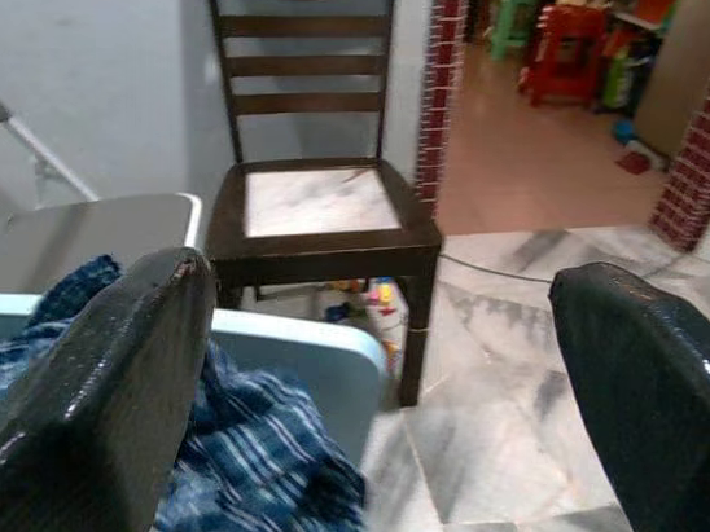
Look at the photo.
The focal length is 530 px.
Checking the surface at 410,311 against the surface at 298,354, the farther from the camera turns out to be the surface at 410,311.
The camera sees the surface at 163,5 at a depth of 1085 millimetres.
Of the surface at 337,241 and the surface at 262,26, the more distant from the viewpoint is the surface at 262,26.
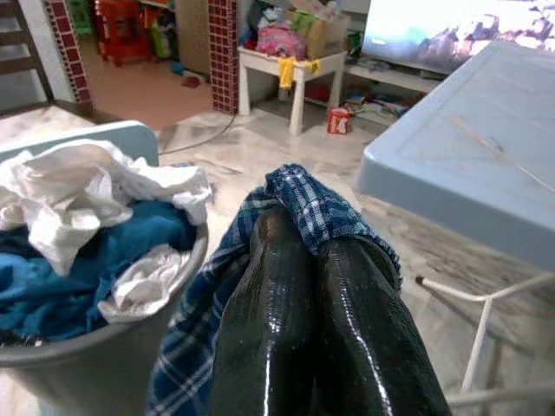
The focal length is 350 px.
Checking the surface at 347,248 against the surface at 496,354, the farther from the camera turns out to be the surface at 496,354.
The camera sees the surface at 112,131 at a depth of 612 millimetres.
Of the surface at 153,198 and the surface at 512,208, the more distant from the viewpoint is the surface at 153,198.
